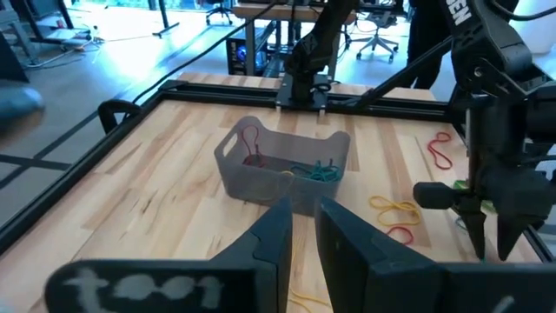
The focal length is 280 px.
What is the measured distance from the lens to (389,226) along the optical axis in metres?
0.424

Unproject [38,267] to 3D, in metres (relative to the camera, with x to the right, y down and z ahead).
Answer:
(-0.312, 0.140, 0.360)

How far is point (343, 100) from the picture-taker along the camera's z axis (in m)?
0.723

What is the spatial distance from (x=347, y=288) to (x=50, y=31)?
5370mm

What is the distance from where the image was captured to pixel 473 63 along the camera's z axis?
0.338 meters

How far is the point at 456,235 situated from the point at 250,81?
25.60 inches

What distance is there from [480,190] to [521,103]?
0.112m

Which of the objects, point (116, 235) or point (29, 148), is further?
point (29, 148)

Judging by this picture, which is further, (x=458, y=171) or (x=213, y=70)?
(x=213, y=70)

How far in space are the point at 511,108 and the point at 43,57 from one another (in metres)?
4.664

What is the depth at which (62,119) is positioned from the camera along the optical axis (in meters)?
2.358

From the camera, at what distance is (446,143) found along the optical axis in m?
0.605

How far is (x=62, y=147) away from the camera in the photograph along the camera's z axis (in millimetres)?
2042

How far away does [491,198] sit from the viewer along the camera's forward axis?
1.106 feet

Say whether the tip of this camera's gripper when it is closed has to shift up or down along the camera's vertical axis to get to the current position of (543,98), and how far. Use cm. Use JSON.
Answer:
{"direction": "up", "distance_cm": 8.5}

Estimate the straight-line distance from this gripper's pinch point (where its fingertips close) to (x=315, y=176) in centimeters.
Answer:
39.6

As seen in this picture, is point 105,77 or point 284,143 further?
point 105,77

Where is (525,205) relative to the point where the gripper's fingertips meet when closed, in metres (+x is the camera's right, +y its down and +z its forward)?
(0.255, 0.031, 0.191)

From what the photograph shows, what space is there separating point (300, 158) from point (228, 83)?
41.6 cm

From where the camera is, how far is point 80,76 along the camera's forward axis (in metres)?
3.094

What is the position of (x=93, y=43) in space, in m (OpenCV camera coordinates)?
(-2.629, -1.638, 3.925)

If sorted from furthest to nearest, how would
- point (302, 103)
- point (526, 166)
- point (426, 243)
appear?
1. point (302, 103)
2. point (426, 243)
3. point (526, 166)

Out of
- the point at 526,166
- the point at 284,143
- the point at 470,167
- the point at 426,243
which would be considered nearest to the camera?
the point at 526,166

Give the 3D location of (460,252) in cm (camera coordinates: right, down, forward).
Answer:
(25.2, 13.0, 38.8)

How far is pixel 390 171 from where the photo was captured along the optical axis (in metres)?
0.525

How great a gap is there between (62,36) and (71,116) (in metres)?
2.277

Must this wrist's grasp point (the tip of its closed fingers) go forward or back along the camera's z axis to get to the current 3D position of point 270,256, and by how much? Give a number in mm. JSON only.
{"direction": "back", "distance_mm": 48}
